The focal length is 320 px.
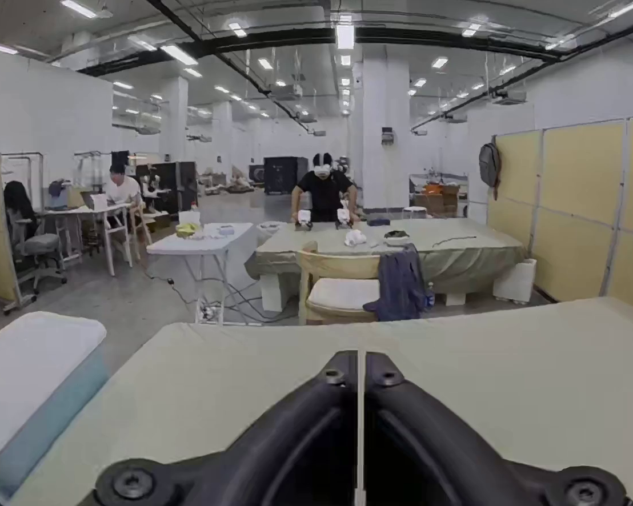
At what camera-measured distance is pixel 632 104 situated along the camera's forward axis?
153.97 inches

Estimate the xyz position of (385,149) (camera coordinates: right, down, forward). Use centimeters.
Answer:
(143.5, -218.1, 651.7)

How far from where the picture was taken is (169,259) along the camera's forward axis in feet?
13.08

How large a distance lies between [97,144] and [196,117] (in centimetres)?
350.5

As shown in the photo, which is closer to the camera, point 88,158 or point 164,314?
point 164,314

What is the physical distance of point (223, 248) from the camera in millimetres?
1602

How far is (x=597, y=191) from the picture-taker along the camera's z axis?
150.6 cm

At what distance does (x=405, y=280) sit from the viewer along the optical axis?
1.33 metres

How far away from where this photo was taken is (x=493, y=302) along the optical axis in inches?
89.82

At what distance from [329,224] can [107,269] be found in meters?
2.80

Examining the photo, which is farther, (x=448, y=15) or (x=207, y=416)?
(x=448, y=15)

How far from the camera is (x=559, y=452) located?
49.5 centimetres

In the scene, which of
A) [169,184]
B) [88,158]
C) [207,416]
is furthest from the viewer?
[169,184]

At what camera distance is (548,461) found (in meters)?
0.48

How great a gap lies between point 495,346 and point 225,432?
856 mm

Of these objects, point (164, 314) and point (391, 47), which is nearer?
point (164, 314)

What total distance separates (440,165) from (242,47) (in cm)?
557.4

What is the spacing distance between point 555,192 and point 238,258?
97.52 inches

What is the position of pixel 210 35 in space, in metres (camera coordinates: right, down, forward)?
(-2.578, -4.738, 5.988)

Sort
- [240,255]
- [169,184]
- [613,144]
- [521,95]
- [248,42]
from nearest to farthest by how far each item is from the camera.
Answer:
[613,144] → [240,255] → [248,42] → [169,184] → [521,95]

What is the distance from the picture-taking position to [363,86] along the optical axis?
20.426ft

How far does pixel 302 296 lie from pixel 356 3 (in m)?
7.45

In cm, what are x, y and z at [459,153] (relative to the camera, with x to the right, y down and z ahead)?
(367.6, -254.9, 753.9)
